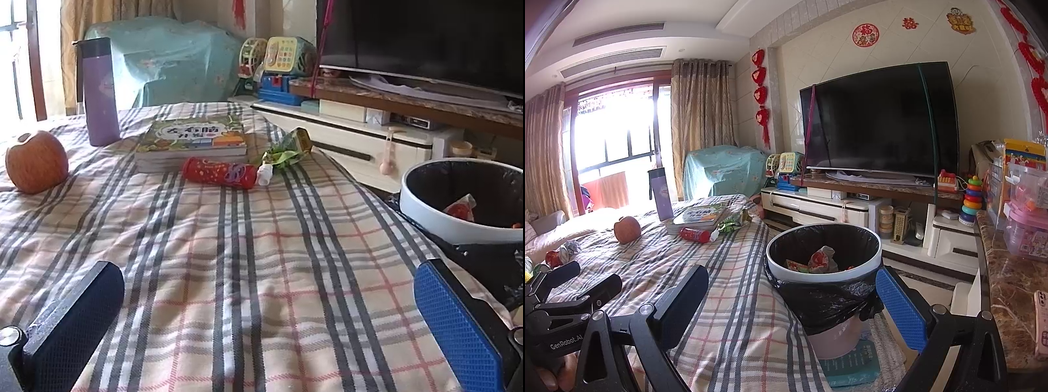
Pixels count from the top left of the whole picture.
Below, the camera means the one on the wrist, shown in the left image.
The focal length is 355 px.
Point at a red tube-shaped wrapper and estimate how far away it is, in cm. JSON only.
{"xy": [220, 173], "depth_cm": 42.3}
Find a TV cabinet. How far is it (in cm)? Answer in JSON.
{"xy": [375, 140], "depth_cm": 133.6}
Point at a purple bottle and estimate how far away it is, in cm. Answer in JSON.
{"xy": [100, 91], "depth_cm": 57.3}
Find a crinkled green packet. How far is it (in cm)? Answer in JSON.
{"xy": [286, 151], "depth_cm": 45.8}
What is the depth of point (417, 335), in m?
0.20
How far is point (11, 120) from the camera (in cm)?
304.1
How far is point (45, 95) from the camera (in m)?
2.24
